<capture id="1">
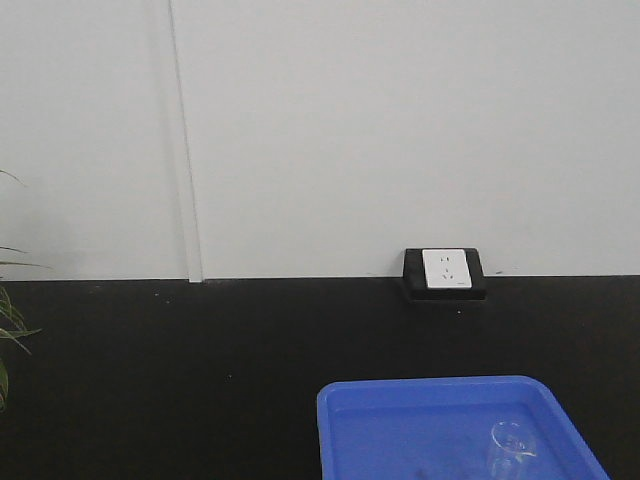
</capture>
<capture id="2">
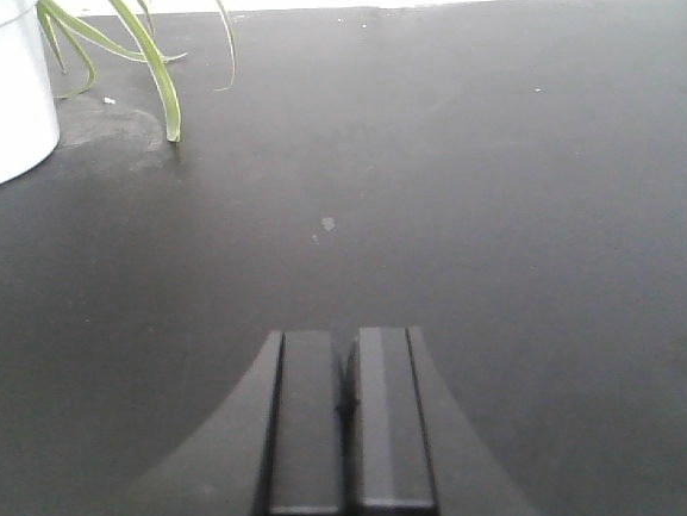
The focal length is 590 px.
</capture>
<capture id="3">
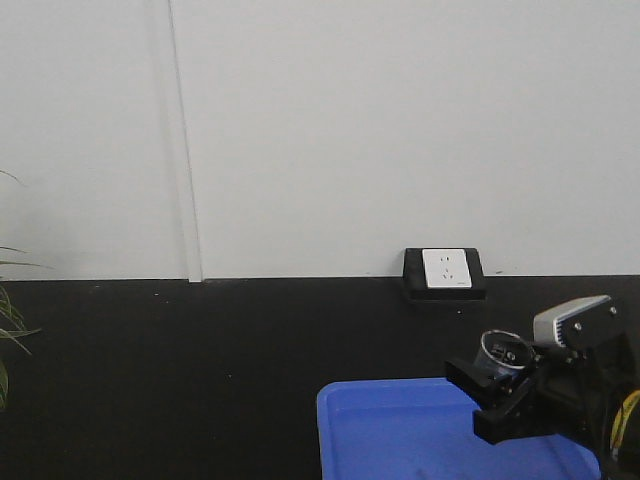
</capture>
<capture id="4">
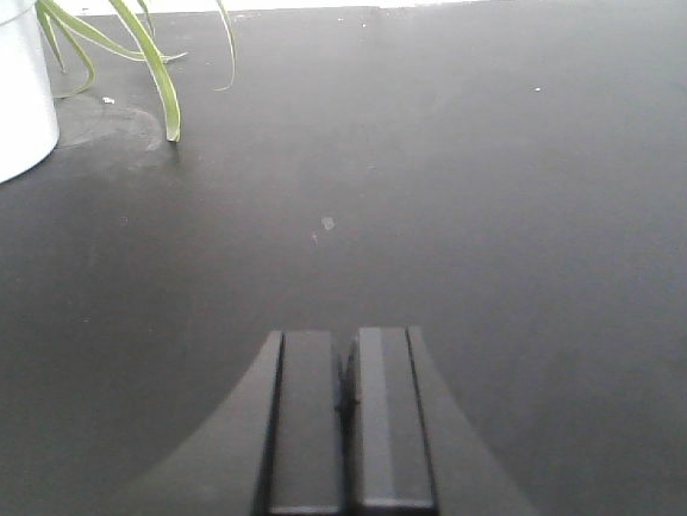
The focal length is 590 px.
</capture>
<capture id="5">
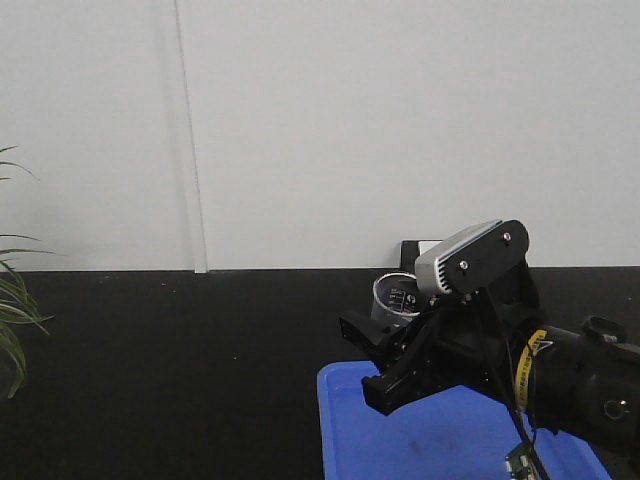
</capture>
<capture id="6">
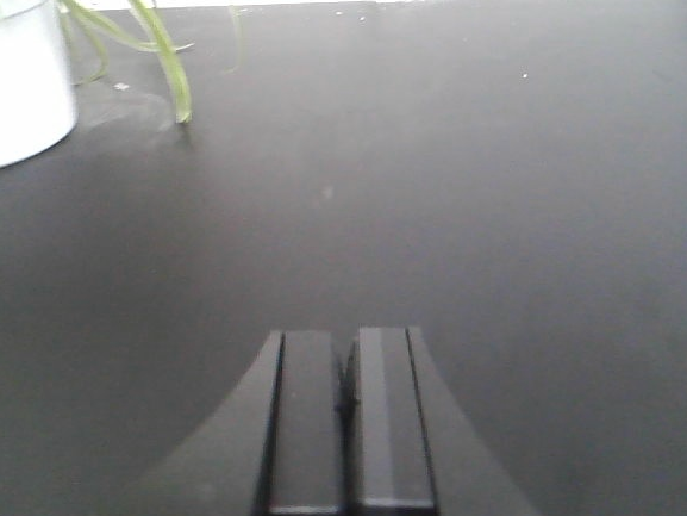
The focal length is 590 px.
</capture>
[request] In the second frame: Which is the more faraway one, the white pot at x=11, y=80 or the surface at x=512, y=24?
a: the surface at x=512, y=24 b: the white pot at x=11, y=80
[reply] a
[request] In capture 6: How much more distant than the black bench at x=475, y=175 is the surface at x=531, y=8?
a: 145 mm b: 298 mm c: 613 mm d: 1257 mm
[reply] b
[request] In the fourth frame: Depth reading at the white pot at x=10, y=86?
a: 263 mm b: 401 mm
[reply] b
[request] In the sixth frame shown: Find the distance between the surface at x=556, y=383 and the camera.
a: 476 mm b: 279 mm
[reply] b
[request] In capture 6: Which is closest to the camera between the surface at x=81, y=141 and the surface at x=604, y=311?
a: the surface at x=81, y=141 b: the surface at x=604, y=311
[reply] b
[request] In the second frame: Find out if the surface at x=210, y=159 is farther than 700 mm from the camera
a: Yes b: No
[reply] b
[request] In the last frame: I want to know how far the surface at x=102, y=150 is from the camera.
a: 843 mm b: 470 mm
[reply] b
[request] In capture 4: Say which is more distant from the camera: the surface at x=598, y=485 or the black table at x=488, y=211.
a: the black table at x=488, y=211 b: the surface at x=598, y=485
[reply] a
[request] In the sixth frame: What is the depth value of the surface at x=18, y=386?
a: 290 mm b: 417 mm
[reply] a
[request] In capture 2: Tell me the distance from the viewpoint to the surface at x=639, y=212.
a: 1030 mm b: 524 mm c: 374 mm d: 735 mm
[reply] c
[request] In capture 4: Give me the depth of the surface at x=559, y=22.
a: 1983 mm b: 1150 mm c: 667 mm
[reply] c
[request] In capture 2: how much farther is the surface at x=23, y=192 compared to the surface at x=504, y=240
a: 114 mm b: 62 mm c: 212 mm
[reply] b
